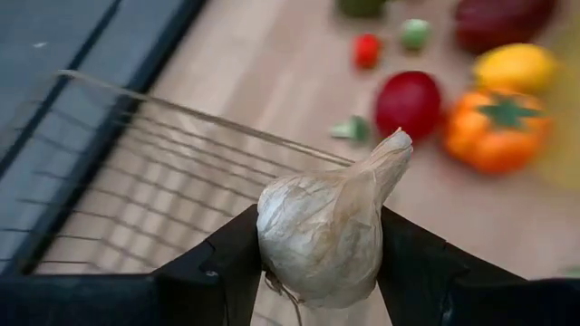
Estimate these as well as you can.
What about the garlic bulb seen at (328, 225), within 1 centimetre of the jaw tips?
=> Nope.
